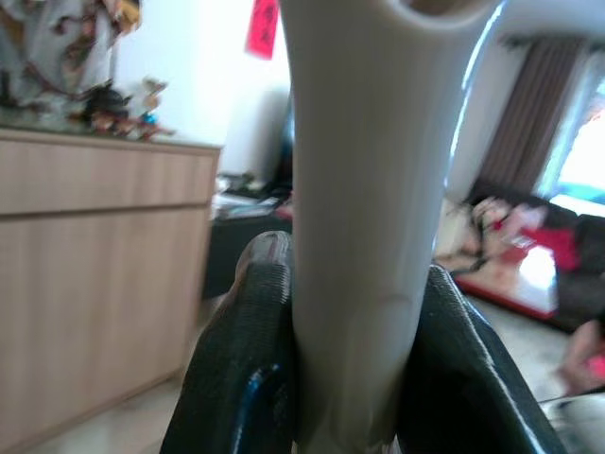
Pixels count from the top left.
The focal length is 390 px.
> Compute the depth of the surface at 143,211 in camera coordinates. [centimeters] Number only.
101.4
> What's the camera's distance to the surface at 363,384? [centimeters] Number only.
6.2
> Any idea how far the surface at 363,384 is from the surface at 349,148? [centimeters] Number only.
3.9
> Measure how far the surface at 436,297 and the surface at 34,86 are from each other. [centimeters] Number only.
130.5
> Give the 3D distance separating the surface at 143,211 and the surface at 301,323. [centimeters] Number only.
105.1
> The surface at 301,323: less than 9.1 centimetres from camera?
yep
